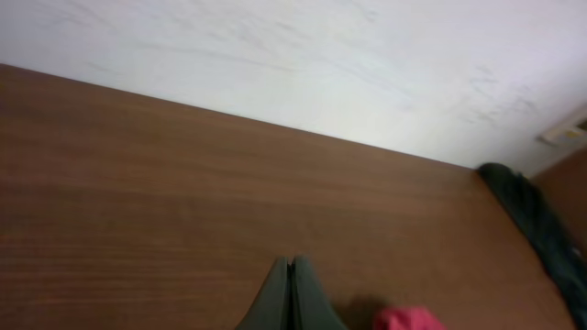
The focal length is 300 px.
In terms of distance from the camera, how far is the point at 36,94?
310mm

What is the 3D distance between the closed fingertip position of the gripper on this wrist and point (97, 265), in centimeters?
21.8

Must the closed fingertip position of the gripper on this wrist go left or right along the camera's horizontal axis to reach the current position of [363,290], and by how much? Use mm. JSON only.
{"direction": "right", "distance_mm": 81}

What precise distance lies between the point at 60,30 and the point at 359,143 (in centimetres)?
45.6

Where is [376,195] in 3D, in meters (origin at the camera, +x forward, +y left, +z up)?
(0.478, -0.131, -0.048)

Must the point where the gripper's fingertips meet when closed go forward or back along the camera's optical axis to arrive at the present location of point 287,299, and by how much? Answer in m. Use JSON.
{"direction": "back", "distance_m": 0.023}

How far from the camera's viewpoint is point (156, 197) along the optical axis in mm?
300

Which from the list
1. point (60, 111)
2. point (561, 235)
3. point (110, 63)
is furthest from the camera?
point (561, 235)

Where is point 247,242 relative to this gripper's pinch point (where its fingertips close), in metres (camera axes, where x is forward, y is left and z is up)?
(0.220, 0.049, -0.047)

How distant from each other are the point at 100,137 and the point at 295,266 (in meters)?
0.314

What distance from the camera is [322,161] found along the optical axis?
0.469 meters

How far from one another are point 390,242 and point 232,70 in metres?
0.318

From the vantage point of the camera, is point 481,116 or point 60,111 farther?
point 481,116

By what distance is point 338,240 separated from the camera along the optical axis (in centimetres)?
37.7

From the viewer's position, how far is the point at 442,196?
1.895 feet

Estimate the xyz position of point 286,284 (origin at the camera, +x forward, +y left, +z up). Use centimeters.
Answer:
(7.4, 0.2, -3.0)

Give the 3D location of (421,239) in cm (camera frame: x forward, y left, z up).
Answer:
(45.9, -19.6, -11.4)

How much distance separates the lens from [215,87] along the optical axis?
0.397 meters

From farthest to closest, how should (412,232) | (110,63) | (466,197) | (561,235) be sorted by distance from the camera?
(561,235) → (466,197) → (412,232) → (110,63)

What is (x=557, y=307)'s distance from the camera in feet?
1.693

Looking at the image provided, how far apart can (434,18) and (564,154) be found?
2.352ft

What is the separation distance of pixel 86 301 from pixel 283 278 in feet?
0.728

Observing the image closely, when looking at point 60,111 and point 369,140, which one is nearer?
point 60,111

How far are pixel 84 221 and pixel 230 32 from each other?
24.6 cm

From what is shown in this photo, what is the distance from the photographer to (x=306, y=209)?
0.387 m

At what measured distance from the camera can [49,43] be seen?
30.8 centimetres

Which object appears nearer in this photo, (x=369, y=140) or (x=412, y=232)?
(x=412, y=232)
